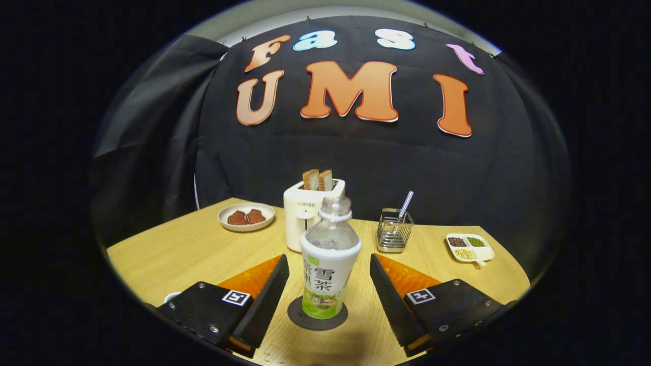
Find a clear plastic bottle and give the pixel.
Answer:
[328,259]

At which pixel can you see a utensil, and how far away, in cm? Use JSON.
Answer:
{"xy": [394, 231], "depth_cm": 32.4}

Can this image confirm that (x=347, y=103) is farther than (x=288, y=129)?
No

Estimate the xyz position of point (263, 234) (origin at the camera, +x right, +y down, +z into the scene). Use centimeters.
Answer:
(-16.6, 12.8, 37.6)

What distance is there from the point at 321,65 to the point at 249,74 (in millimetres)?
396

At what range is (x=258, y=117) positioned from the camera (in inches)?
22.69

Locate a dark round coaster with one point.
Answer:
[320, 324]

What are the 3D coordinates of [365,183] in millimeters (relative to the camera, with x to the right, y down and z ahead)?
(112, -21, 522)

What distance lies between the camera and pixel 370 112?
1.503 ft

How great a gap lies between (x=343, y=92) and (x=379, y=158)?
28.2 cm

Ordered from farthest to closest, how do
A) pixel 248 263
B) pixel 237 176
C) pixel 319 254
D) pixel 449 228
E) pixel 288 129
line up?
pixel 237 176 → pixel 288 129 → pixel 449 228 → pixel 248 263 → pixel 319 254

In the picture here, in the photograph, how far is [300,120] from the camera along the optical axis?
0.531 metres

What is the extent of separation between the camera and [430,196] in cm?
47.3

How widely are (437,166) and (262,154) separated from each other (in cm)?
63.2

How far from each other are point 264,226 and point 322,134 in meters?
0.371

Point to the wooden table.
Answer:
(178, 254)

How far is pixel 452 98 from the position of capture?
362 millimetres

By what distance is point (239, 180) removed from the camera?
676 millimetres

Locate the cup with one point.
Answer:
(172, 296)

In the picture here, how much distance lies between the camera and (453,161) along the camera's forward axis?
0.422 m

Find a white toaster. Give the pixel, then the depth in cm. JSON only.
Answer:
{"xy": [305, 216], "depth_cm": 31.4}

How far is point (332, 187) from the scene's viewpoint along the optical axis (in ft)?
1.496
